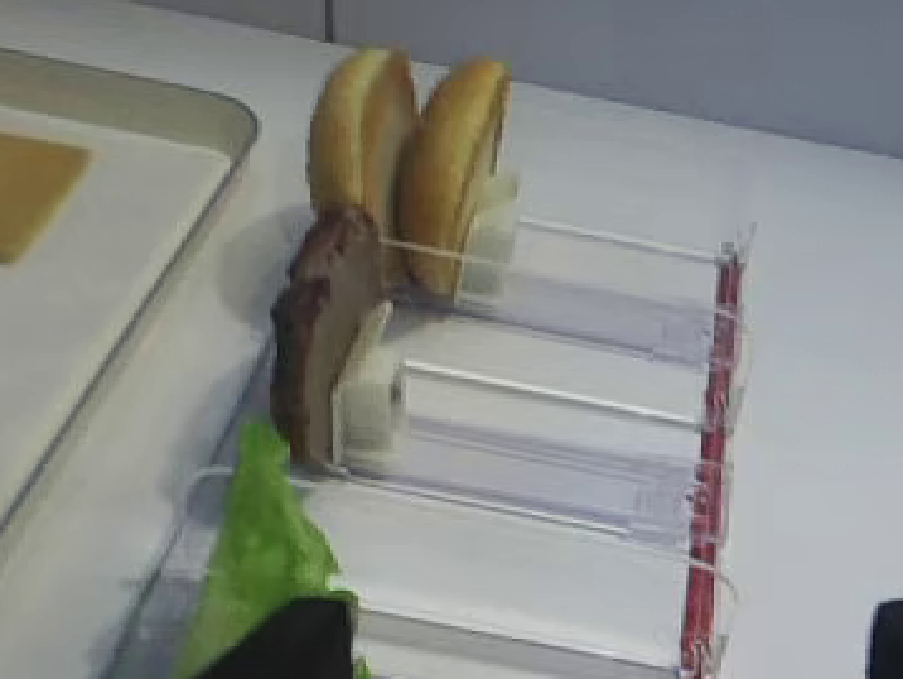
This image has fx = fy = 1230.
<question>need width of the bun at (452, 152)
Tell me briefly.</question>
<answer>The physical width of the bun at (452, 152) comes out to 0.033m.</answer>
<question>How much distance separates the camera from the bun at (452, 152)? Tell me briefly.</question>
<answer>The distance between the lens and the bun at (452, 152) is 0.472m.</answer>
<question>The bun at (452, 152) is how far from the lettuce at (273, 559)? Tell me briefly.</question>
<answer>Measured point to point, the lettuce at (273, 559) and the bun at (452, 152) are 0.211m apart.</answer>
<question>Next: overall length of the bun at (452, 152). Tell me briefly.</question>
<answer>The longest measurement of the bun at (452, 152) is around 0.090m.</answer>
